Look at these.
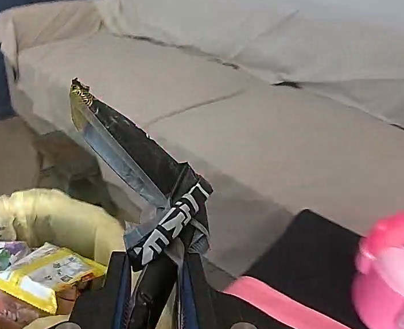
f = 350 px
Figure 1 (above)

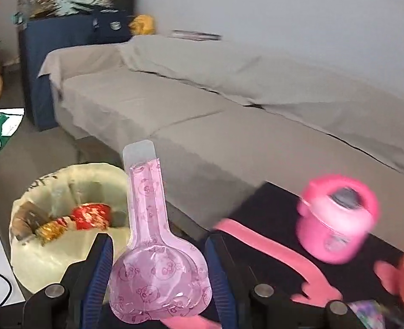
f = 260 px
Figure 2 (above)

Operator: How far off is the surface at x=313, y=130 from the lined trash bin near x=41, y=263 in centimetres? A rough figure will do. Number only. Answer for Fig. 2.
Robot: 107
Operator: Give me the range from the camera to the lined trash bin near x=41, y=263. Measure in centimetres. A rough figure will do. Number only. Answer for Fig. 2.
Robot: 27
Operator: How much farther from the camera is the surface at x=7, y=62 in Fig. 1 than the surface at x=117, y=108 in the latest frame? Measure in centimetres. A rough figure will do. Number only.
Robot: 41
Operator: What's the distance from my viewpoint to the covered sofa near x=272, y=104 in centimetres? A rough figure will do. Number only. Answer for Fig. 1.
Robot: 101
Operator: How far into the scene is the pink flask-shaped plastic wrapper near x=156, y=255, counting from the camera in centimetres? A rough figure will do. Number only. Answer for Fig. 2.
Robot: 11
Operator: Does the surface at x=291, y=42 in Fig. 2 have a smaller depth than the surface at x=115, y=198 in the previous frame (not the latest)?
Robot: no
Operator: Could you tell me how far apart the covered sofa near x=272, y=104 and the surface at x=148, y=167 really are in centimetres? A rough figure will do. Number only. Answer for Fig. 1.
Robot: 93
